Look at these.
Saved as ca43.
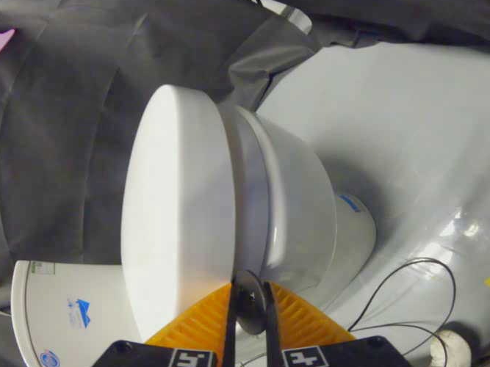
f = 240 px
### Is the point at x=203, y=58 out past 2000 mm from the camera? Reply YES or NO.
NO.

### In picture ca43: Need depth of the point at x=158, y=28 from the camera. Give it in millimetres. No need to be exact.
568

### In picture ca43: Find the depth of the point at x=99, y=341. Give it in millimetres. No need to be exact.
297

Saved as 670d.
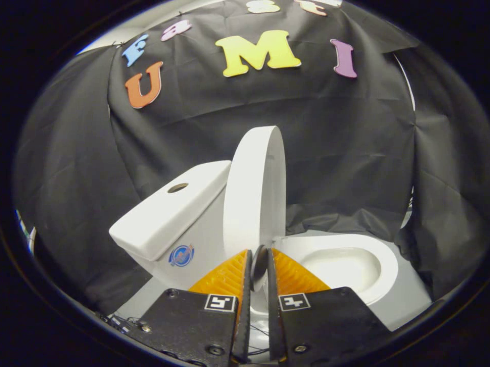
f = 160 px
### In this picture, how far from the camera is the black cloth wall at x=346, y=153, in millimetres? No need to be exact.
829

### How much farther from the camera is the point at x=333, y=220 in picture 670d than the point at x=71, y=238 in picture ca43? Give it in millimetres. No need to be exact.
212

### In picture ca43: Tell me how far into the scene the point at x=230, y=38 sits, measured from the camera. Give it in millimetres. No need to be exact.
629

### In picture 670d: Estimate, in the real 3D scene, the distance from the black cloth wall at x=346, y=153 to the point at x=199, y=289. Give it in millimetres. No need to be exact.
1021

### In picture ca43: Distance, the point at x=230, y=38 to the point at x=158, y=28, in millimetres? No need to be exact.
252

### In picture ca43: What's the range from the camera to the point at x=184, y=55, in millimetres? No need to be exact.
670

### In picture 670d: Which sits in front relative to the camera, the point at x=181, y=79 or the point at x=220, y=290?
point at x=220, y=290

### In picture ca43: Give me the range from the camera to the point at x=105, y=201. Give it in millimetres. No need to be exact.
916

